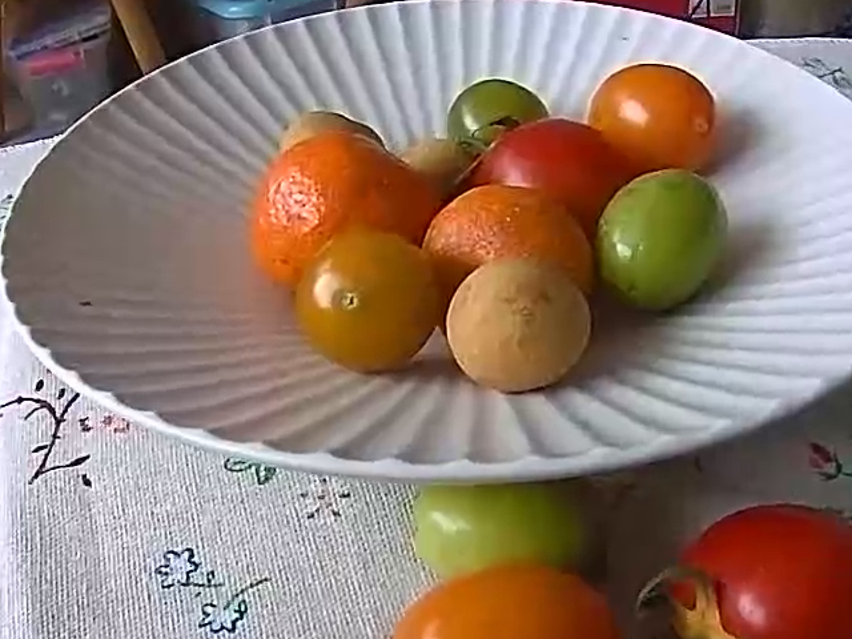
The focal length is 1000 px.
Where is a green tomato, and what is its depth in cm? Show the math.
Location: (495, 529)
Endpoints: (413, 532), (595, 528)
Apparent size = sqrt((595 - 413)**2 + (532 - 528)**2) = 182 px
Real size ~ 3.1 cm
Depth = focal length * real size / apparent size = 1000 * 3.1 / 182 = 17.0 cm
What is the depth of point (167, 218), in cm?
23.0
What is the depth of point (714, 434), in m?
0.143
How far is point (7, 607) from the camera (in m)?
0.177
